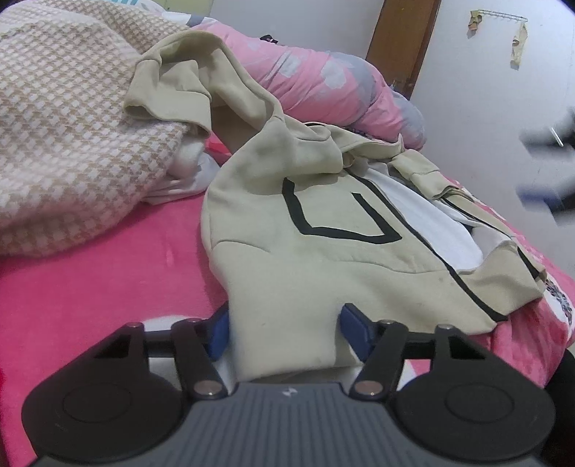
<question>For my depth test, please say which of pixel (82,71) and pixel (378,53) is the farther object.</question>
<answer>pixel (378,53)</answer>
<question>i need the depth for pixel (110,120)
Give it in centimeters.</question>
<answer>~19.9 cm</answer>
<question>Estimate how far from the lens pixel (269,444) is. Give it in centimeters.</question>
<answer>~4.2 cm</answer>
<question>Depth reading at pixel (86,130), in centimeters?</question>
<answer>~17.9 cm</answer>
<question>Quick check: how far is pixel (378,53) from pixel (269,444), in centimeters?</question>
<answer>~294.7 cm</answer>
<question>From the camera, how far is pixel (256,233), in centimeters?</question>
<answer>~19.8 cm</answer>
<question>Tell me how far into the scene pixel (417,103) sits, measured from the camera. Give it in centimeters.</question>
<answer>~178.6 cm</answer>
